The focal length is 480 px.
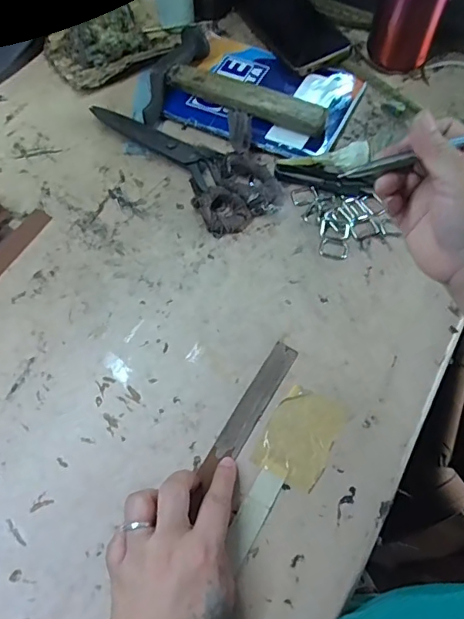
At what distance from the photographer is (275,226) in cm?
46.4

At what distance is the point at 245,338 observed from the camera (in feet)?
1.346

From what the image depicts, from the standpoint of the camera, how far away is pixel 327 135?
1.677ft

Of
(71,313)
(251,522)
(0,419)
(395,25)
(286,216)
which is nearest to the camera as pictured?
(251,522)

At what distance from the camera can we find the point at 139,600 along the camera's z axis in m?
0.291

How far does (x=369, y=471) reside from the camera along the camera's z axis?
0.360 m

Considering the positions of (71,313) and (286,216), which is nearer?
(71,313)

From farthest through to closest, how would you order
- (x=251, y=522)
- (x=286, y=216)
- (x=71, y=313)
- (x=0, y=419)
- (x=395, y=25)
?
(x=395, y=25) → (x=286, y=216) → (x=71, y=313) → (x=0, y=419) → (x=251, y=522)

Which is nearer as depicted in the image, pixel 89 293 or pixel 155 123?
pixel 89 293

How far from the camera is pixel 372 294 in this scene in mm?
425

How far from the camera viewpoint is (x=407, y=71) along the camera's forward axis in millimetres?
558

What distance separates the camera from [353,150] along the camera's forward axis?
461 mm

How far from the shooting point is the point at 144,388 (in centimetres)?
39.4

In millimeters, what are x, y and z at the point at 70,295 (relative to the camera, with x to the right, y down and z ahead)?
(-145, -13, 434)

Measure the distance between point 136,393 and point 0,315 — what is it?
146mm

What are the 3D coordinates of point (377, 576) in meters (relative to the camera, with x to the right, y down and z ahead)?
(0.301, 0.552, 1.002)

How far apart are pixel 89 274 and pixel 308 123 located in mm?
266

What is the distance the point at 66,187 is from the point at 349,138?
0.984ft

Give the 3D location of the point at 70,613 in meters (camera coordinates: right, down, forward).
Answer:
(-0.109, 0.205, 0.325)

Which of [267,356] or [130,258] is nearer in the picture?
[267,356]

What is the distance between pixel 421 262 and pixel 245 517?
0.713ft

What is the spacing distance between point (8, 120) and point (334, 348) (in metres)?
0.436

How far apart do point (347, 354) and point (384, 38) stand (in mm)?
378
